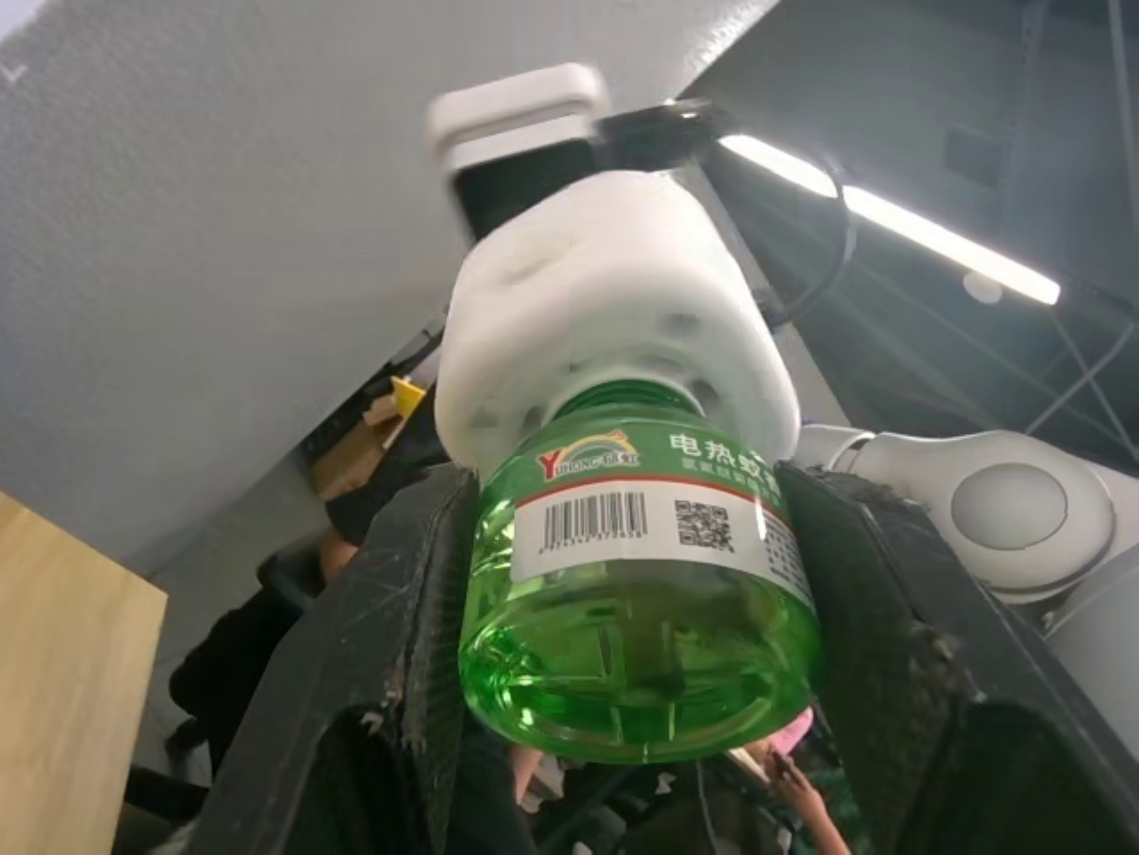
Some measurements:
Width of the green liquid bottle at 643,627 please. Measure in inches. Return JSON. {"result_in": 1.5}
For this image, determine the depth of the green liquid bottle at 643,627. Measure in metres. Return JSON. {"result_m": 0.072}
